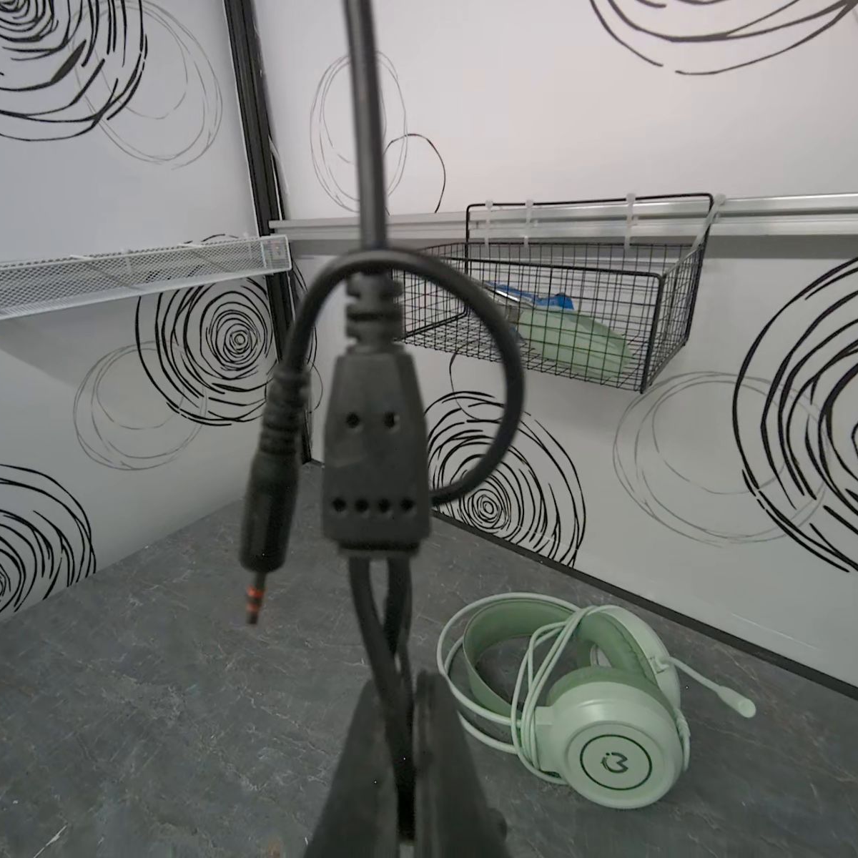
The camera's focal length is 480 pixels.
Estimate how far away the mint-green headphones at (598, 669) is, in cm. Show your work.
Physical size ≈ 15.4 cm
Opposite edges: (527, 766), (638, 617)
Apparent size = sqrt((638 - 527)^2 + (766 - 617)^2) = 186 px
Depth = focal length * physical size / apparent size = 480 * 15.4 / 186 = 39.7 cm
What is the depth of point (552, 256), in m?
0.551
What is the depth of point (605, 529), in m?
0.641
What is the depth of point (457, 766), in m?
0.068
